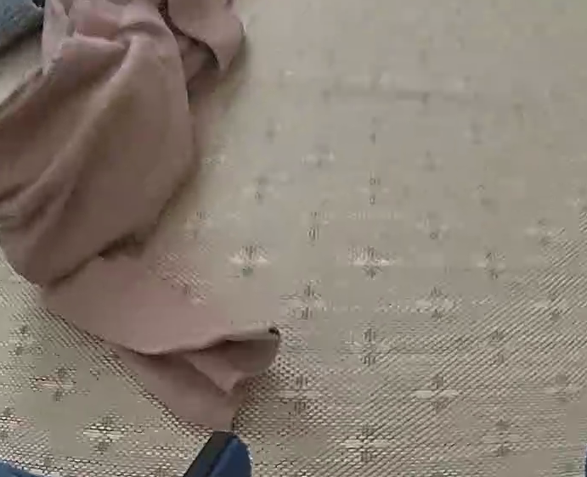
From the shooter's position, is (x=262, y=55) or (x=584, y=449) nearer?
(x=584, y=449)

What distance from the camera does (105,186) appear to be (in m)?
0.256

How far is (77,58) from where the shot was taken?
0.830 ft

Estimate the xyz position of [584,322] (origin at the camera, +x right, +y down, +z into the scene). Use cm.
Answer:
(15.4, 4.3, 24.5)

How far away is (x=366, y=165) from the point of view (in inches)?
12.13

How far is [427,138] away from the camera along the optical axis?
31.5 cm

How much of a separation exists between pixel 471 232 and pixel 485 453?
0.123 meters

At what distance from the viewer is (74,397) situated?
0.252 m

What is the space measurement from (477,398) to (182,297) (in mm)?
156

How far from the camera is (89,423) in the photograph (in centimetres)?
24.4

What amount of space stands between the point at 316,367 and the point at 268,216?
91 millimetres

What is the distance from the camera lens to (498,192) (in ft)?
0.954

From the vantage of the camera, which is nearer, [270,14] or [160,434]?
[160,434]

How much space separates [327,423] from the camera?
0.768ft

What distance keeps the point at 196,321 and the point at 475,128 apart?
8.19 inches

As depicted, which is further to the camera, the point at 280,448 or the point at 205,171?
the point at 205,171

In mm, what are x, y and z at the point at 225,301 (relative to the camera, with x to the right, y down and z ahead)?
(-36, 32, 270)

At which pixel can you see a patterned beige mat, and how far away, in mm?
(514, 220), 280 mm
